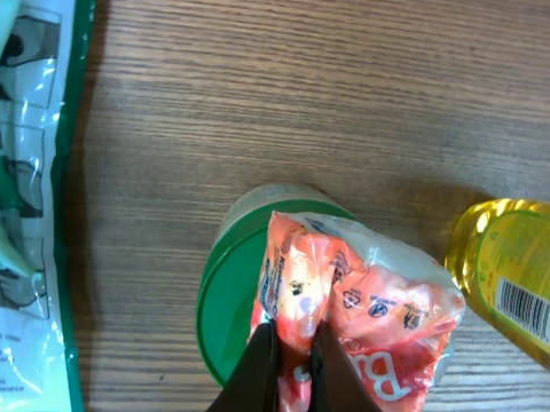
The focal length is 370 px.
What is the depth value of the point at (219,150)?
The depth of the point at (219,150) is 0.183 metres.
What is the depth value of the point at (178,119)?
The depth of the point at (178,119) is 0.180 metres.
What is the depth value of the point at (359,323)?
The depth of the point at (359,323) is 0.090 metres.
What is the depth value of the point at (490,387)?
The depth of the point at (490,387) is 0.217 metres.
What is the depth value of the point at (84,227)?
The depth of the point at (84,227) is 0.185 metres.
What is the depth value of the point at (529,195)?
The depth of the point at (529,195) is 0.197 metres.
